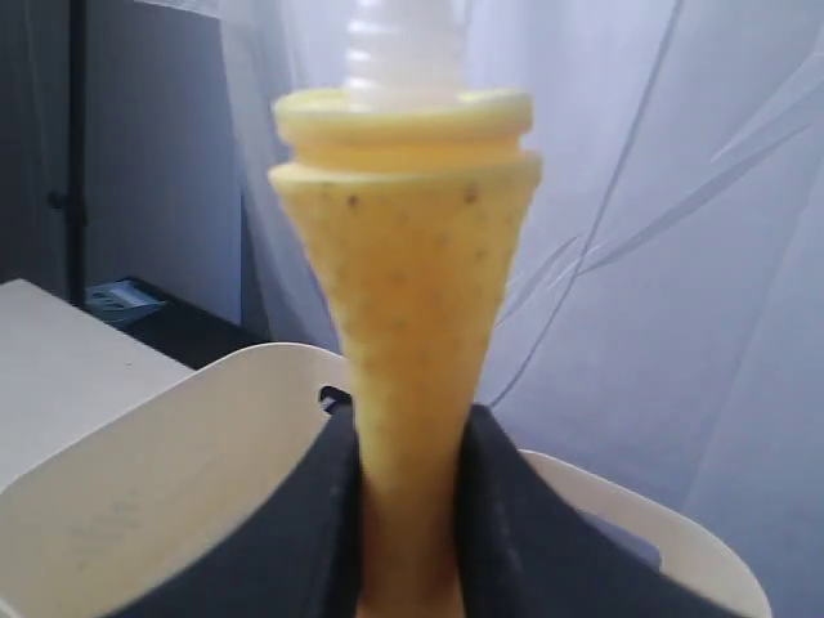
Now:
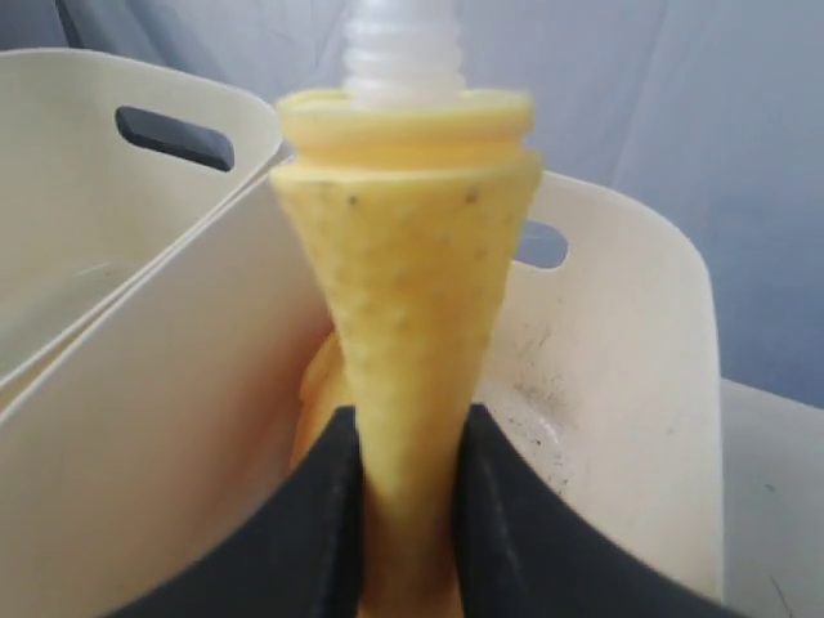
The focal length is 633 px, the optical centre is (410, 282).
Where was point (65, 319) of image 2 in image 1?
hidden
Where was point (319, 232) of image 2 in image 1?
moved
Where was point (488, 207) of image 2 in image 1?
moved
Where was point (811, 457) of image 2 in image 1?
out of view
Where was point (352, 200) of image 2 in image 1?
moved
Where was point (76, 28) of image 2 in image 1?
[253, 262]
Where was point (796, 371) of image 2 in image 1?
out of view
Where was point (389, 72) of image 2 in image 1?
moved
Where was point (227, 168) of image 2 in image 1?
hidden
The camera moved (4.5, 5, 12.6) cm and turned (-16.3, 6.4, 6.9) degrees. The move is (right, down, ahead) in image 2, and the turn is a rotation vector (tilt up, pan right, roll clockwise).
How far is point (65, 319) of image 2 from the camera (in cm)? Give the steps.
Match in image 1: hidden, so can't triangulate
Depth ≈ 37.9 cm
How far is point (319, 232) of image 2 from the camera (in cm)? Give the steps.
Match in image 1: it moved, so can't triangulate
Depth ≈ 8.1 cm
